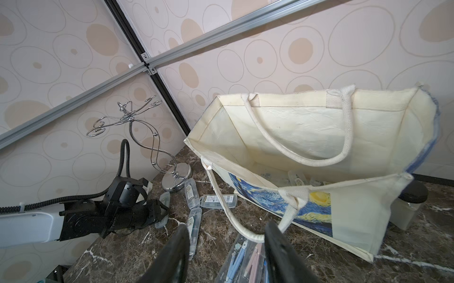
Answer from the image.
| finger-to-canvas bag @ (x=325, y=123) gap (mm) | 286 |
